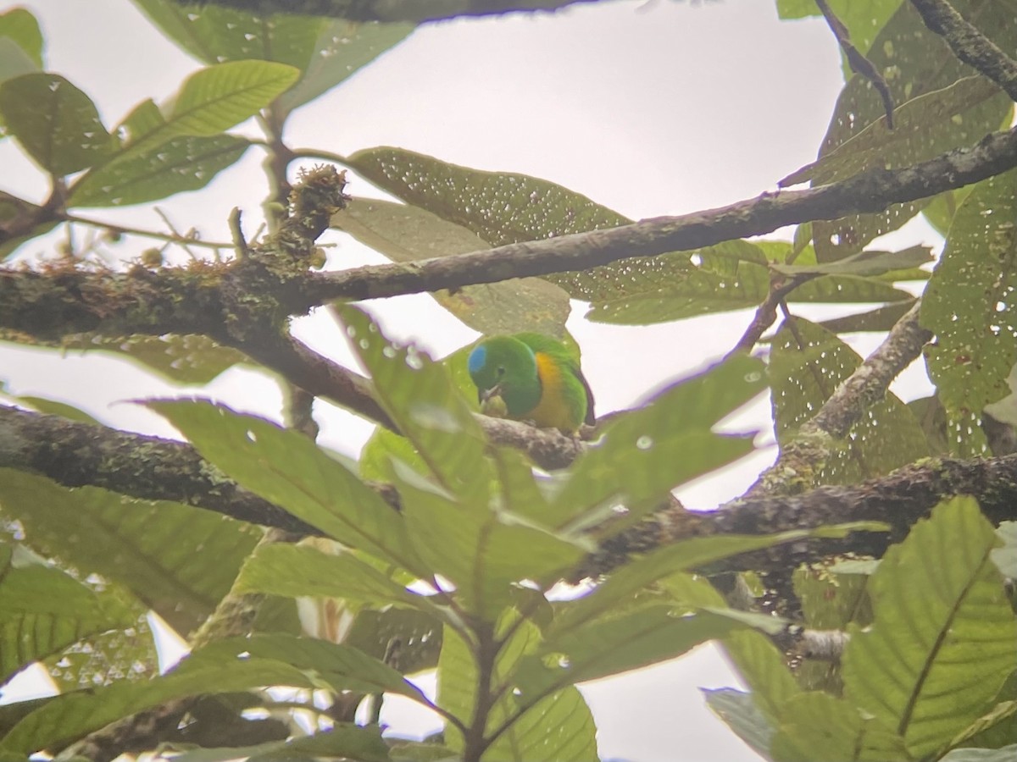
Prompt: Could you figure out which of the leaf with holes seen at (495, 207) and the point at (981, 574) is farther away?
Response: leaf with holes seen at (495, 207)

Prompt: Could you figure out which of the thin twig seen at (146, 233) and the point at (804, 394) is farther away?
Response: point at (804, 394)

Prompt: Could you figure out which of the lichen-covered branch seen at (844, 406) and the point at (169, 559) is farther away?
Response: lichen-covered branch seen at (844, 406)

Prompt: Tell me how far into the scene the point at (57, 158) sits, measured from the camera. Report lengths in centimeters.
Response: 79.8

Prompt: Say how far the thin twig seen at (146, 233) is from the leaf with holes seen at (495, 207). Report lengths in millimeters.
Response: 246

